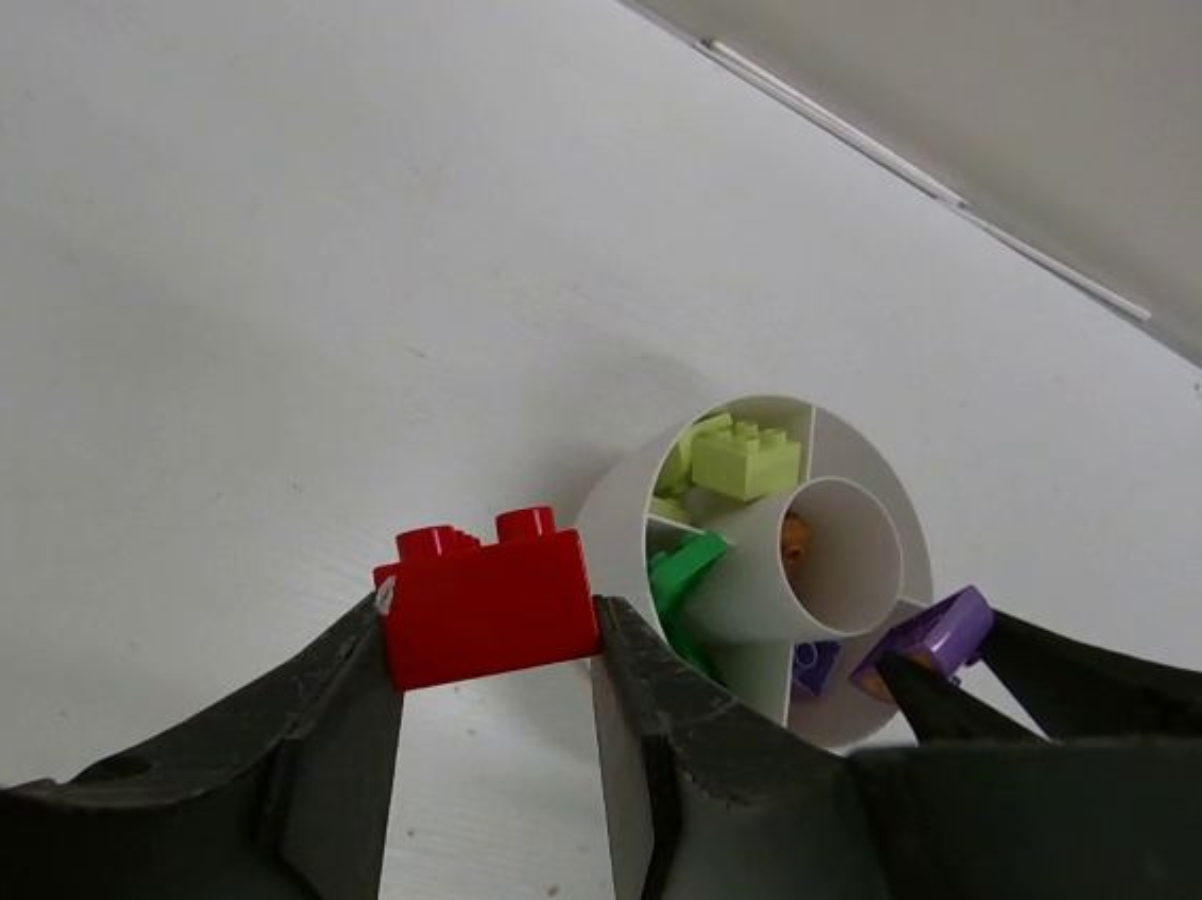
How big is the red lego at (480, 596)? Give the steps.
Actual size: about 3.1 cm
Opposite edges: (382, 616), (586, 576)
Size in pixels = sqrt((586 - 382)^2 + (616 - 576)^2) = 208 px
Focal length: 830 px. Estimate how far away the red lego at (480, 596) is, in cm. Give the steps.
Depth = focal length * actual size / size in pixels = 830 * 3.1 / 208 = 12.4 cm
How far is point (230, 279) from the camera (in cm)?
36.8
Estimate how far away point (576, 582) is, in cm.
12.6
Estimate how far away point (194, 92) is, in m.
0.380
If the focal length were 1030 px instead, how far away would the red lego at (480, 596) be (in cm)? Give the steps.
Depth = focal length * actual size / size in pixels = 1030 * 3.1 / 208 = 15.4 cm
